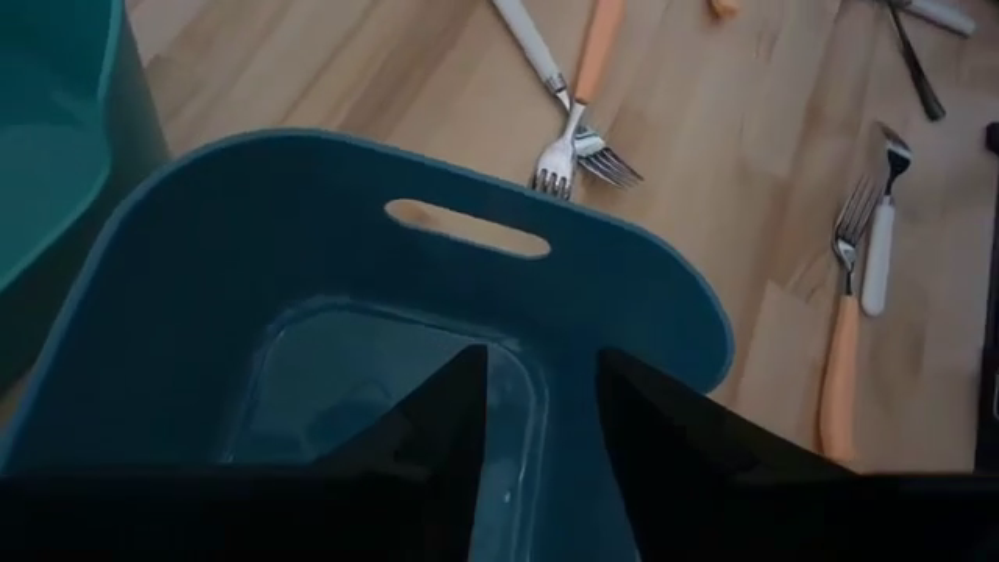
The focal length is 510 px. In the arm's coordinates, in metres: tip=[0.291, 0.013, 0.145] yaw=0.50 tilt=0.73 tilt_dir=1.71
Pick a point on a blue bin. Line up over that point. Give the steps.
Blue bin: pixel (269, 309)
Going straight down, the gripper lands at: (430, 421)
Error right in the picture ≈ -0.078 m
Error up in the picture ≈ 0.046 m
Picture right, in the arm's axes = (cos(yaw), sin(yaw)) = (cos(0.50), sin(0.50)) = (0.878, 0.479)
Picture up, in the arm's axes = (-sin(yaw), cos(yaw)) = (-0.479, 0.878)
Move = error right * picture right + error up * picture up = -0.078 * (0.878, 0.479) + 0.046 * (-0.479, 0.878) = (-0.091, 0.003) m
Target = tip + move = (0.291, 0.013) + (-0.091, 0.003) = (0.200, 0.016) m
Length of the move = sqrt((-0.091)^2 + 0.003^2) = 0.091 m
Lined up to begin with (within 0.02 m)? 0.091 >= 0.02, so no
